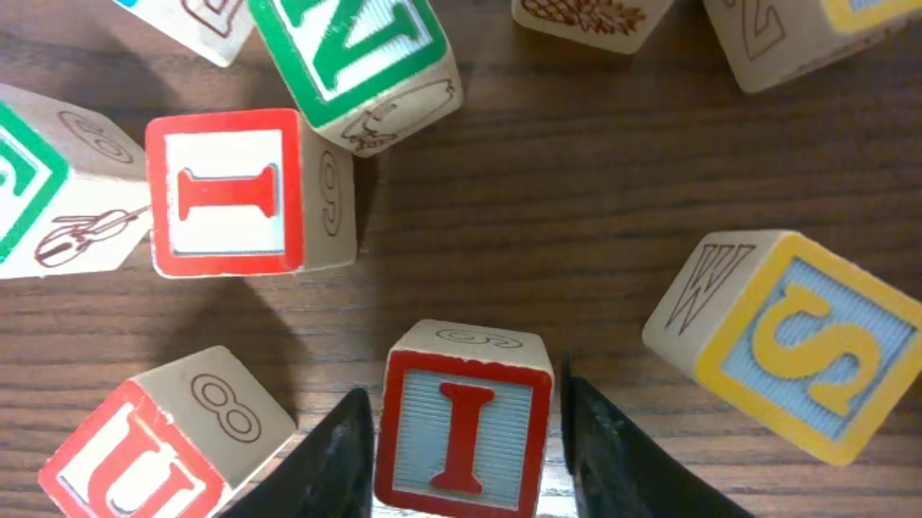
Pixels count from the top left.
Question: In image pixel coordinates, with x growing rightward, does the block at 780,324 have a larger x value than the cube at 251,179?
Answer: yes

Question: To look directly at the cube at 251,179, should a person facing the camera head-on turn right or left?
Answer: right

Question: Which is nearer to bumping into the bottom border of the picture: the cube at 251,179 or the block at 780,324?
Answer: the block

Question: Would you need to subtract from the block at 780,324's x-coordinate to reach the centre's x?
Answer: yes

